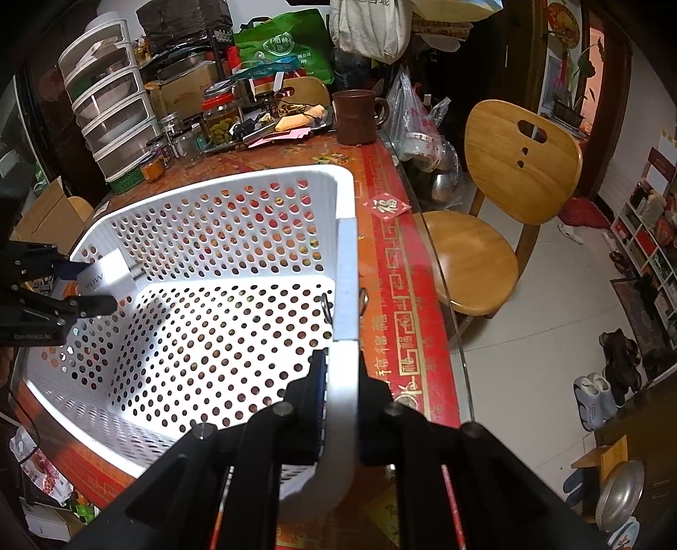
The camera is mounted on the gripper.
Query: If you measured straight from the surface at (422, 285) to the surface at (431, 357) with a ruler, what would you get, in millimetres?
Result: 80 millimetres
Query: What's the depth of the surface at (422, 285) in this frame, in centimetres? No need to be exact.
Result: 26 centimetres
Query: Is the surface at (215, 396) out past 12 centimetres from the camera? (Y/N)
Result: Y
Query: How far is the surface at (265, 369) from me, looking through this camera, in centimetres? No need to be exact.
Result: 21 centimetres
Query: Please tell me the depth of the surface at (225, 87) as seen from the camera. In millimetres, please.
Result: 469 millimetres
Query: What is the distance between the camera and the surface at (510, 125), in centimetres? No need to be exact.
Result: 54 centimetres
